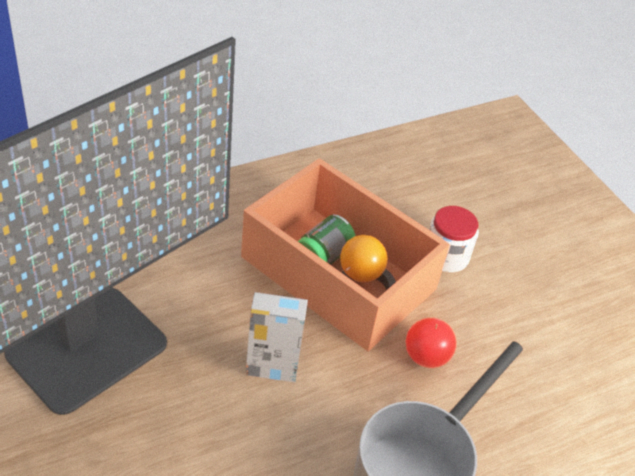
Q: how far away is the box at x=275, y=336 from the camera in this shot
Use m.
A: 1.38m
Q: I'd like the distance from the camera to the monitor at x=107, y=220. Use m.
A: 1.30m
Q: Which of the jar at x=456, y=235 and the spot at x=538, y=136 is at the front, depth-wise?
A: the jar at x=456, y=235
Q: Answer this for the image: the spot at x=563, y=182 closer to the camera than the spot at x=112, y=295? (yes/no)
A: no
